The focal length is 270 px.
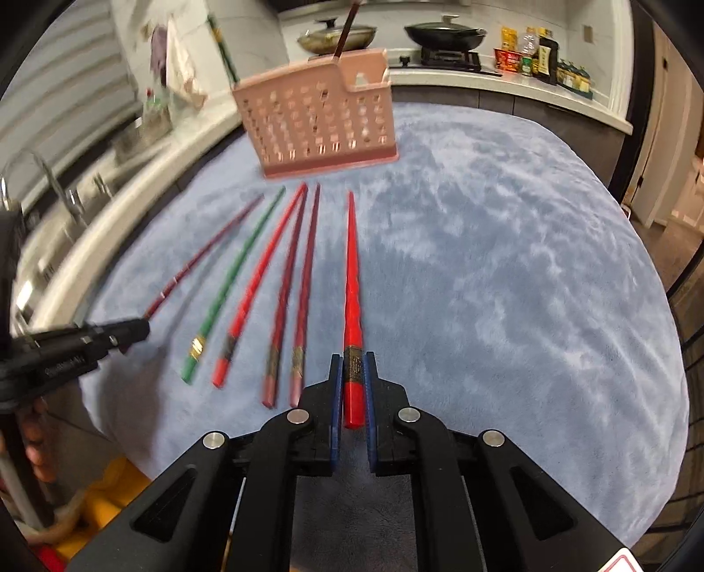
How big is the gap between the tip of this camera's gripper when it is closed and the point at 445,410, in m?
0.059

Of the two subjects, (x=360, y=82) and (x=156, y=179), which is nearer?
(x=360, y=82)

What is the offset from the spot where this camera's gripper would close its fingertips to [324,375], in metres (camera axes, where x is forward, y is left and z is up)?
(0.035, 0.019, -0.014)

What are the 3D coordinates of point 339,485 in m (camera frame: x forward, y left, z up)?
(0.122, 0.008, -0.104)

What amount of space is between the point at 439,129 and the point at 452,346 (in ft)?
1.185

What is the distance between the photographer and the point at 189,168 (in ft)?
1.545

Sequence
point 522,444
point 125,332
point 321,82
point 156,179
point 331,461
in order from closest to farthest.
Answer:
point 331,461, point 522,444, point 125,332, point 321,82, point 156,179

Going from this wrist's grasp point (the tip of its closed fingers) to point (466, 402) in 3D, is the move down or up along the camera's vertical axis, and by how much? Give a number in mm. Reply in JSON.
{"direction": "down", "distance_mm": 25}

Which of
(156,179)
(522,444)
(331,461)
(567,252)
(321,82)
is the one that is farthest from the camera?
(156,179)

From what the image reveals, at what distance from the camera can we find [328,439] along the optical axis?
0.221 feet

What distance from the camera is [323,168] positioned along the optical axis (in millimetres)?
318

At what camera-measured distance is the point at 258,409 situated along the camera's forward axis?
0.515ft

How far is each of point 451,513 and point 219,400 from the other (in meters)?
0.171

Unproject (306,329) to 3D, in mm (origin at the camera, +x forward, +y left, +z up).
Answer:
(186, 32, -24)

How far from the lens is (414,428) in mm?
67

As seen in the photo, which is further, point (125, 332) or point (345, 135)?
point (345, 135)

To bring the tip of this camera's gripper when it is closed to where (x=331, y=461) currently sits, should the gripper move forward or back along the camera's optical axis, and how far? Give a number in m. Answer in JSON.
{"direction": "back", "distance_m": 0.069}

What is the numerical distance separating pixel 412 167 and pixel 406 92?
2.007ft

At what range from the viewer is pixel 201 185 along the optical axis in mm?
390

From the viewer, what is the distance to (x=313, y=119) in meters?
0.264

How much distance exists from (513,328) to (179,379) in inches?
9.85

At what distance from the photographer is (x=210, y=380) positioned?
17.5 centimetres

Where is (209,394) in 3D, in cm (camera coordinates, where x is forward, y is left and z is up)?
(16.8, 10.4, -7.1)

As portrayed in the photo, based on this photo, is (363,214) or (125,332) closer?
(125,332)

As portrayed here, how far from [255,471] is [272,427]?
0.017m

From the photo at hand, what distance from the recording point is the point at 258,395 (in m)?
0.163
